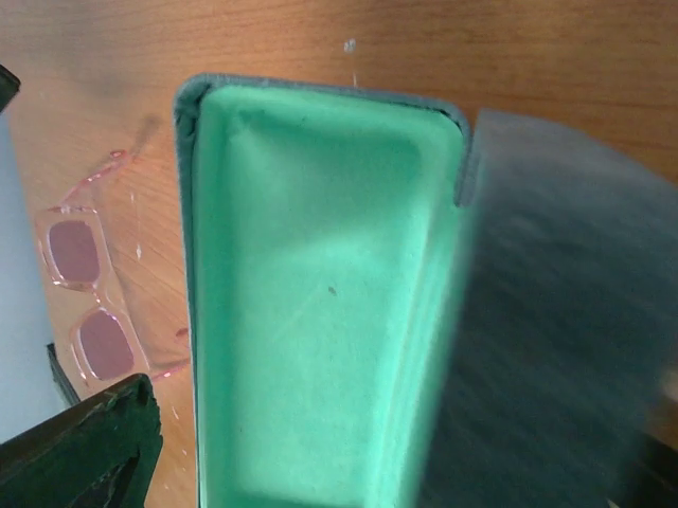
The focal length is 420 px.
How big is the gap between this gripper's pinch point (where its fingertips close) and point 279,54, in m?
0.112

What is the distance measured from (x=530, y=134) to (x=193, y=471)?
32.4 cm

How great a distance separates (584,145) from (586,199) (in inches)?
0.46

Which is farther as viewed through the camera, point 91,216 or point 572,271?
point 91,216

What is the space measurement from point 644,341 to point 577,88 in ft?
0.165

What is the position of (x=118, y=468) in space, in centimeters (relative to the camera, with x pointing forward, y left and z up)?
(8.1, 4.3, -4.3)

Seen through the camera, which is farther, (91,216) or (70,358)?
(70,358)

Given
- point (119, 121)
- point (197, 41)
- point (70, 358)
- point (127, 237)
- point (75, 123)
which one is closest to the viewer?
point (197, 41)

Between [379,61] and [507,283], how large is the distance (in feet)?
0.227

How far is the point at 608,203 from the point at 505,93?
0.108 ft

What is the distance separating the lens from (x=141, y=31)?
0.687ft

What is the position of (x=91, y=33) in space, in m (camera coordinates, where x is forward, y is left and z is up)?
(0.260, 0.157, 0.139)

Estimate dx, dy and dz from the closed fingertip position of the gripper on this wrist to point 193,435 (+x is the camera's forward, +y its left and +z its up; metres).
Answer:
(0.191, 0.103, -0.095)

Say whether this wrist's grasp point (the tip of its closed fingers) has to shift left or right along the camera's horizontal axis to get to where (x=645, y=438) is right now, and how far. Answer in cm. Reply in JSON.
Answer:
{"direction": "right", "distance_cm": 4.7}

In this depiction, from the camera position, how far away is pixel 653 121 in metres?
0.074

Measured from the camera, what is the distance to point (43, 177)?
1.506 ft

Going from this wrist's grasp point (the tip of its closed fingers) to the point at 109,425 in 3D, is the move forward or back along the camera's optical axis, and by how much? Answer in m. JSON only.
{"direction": "back", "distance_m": 0.020}

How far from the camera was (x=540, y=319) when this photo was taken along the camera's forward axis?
0.269ft

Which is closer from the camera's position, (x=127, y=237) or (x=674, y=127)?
(x=674, y=127)

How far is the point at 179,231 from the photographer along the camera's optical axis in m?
0.229

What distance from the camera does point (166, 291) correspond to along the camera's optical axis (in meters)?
0.263

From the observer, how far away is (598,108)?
8.0 centimetres

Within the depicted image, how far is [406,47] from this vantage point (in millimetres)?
106

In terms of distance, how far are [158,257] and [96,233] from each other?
12.4cm

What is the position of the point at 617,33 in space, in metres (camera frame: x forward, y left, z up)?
(0.075, -0.051, 0.040)

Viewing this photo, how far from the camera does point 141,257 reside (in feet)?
0.927

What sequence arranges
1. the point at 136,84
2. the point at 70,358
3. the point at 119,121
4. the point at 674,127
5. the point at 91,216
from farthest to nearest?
the point at 70,358 → the point at 91,216 → the point at 119,121 → the point at 136,84 → the point at 674,127
